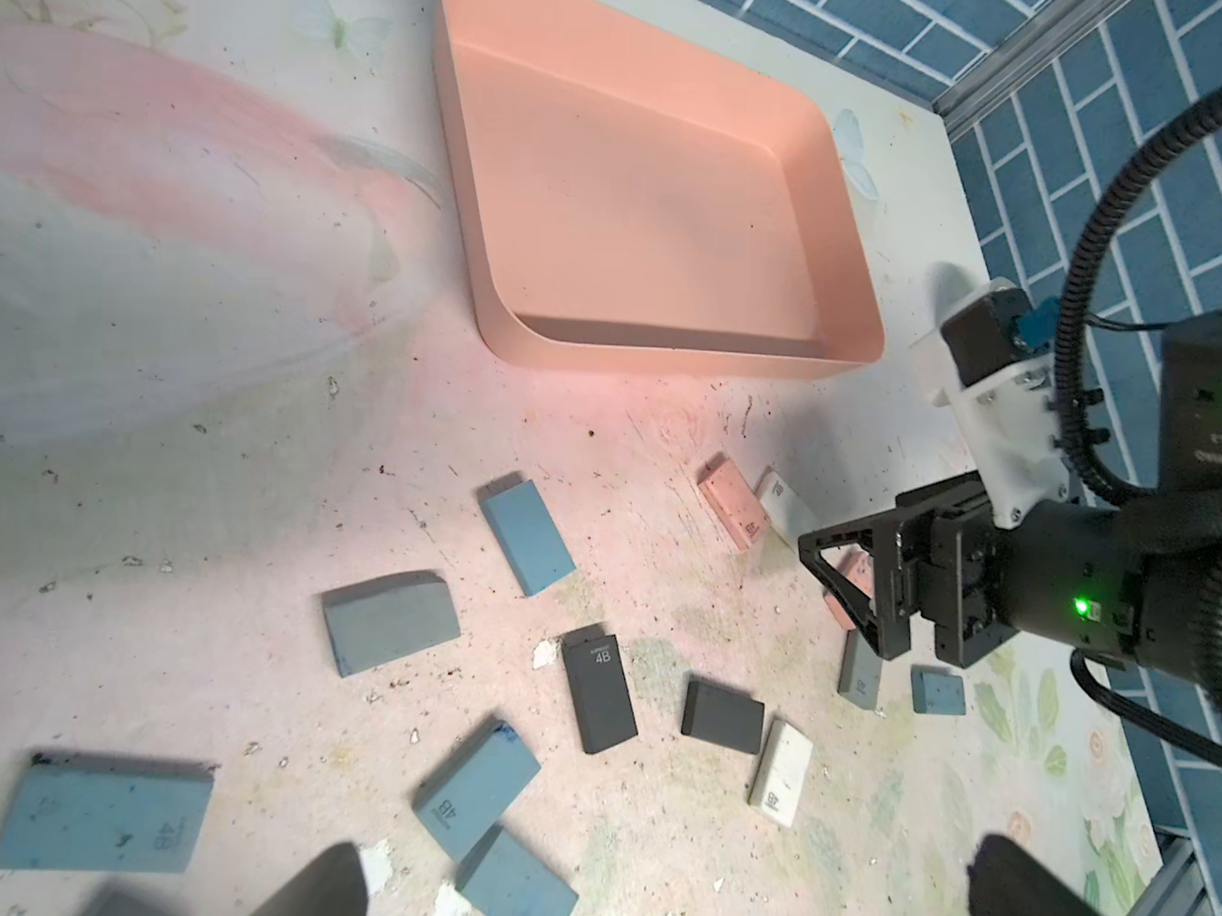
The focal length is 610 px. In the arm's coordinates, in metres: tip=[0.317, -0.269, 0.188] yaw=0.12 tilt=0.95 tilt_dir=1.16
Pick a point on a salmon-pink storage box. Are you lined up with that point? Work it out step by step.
Salmon-pink storage box: pixel (470, 196)
Going straight down, the gripper lands at: (399, 769)
Offset right in the image ≈ -0.004 m
Offset up in the image ≈ 0.223 m
Image right, in the arm's axes = (cos(yaw), sin(yaw)) = (cos(0.12), sin(0.12)) = (0.993, 0.120)
Image up, in the arm's axes = (-sin(yaw), cos(yaw)) = (-0.120, 0.993)
Move = offset right × image right + offset up × image up = -0.004 × (0.993, 0.120) + 0.223 × (-0.120, 0.993) = (-0.031, 0.221) m
New position = tip + move = (0.317, -0.269) + (-0.031, 0.221) = (0.286, -0.048) m
Distance to move = √((-0.031)² + 0.221²) = 0.223 m
Lined up (within 0.02 m)? 0.223 ≥ 0.02, so no
